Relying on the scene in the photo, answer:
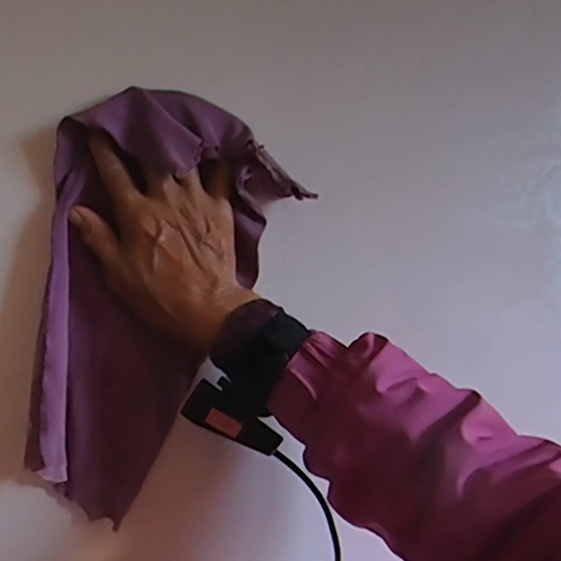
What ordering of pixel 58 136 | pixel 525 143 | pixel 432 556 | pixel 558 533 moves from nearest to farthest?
pixel 558 533 < pixel 432 556 < pixel 58 136 < pixel 525 143

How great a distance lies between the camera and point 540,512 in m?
0.283

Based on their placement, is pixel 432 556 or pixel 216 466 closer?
pixel 432 556

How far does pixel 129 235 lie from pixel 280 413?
163 millimetres

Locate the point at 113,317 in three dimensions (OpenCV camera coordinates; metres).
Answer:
(-0.124, 0.028, 0.427)

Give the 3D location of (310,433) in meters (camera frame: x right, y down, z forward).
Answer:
(0.019, 0.096, 0.358)

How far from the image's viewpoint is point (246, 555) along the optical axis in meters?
0.449

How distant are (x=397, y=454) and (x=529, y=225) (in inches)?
12.22

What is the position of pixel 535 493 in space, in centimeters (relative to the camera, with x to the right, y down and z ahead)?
(12.9, 10.8, 29.1)

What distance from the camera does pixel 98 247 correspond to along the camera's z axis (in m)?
0.415

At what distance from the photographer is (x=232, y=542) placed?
44.7cm

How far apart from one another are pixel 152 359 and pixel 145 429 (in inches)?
2.04

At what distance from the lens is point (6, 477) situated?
16.45 inches

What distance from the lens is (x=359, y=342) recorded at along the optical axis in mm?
372

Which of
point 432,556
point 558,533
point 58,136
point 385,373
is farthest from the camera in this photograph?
point 58,136

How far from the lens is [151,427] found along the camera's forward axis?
1.416 ft

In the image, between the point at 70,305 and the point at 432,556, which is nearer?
the point at 432,556

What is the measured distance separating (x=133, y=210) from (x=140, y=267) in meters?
0.042

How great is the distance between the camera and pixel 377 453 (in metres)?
0.333

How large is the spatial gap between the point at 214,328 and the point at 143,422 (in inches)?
4.12

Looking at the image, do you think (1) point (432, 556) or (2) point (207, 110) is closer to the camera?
(1) point (432, 556)

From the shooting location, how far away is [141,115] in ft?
1.386
